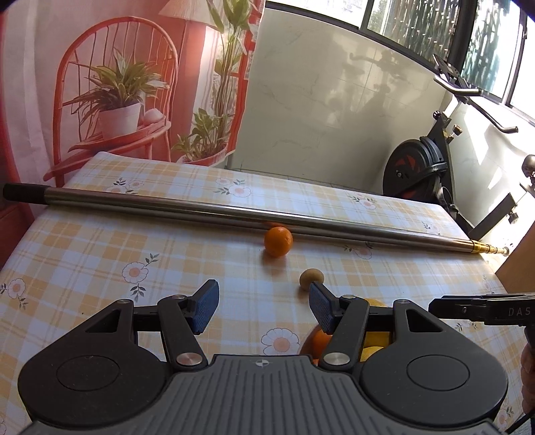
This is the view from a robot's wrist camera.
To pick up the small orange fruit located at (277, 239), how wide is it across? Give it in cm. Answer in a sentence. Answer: The real width of the small orange fruit located at (277, 239) is roughly 3.5 centimetres.
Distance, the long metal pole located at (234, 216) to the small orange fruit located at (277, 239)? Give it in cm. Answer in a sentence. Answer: The actual distance between the long metal pole located at (234, 216) and the small orange fruit located at (277, 239) is close to 7.0 centimetres.
